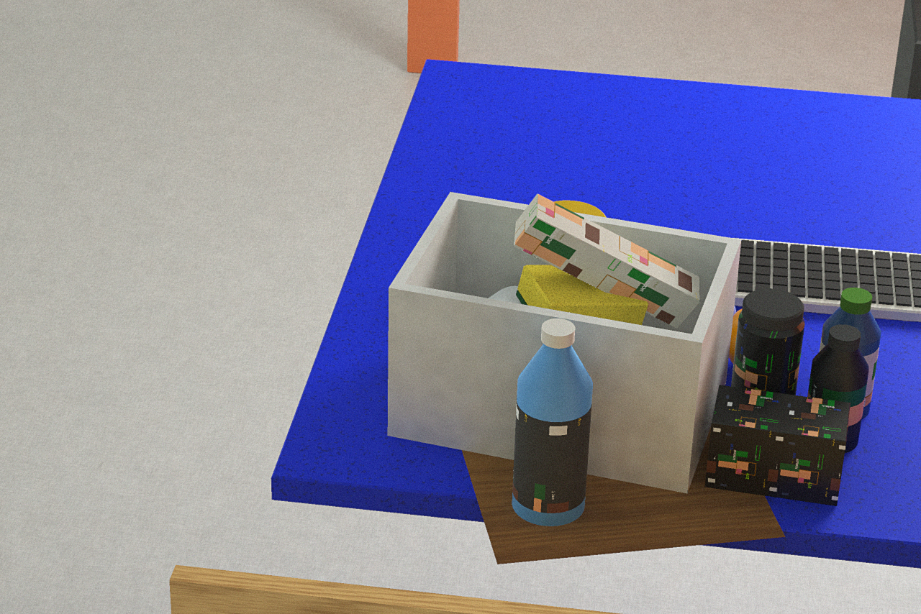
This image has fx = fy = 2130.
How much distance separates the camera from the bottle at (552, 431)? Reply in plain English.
I'd say 1.92 metres.
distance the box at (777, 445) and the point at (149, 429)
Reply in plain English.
That's roughly 1.78 metres.
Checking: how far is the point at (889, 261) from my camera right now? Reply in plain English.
About 2.37 metres.
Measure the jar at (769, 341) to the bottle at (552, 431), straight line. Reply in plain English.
It comes to 0.26 metres.
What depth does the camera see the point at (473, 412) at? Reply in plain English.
Roughly 2.05 metres from the viewpoint.
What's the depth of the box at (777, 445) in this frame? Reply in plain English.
1.99 metres.
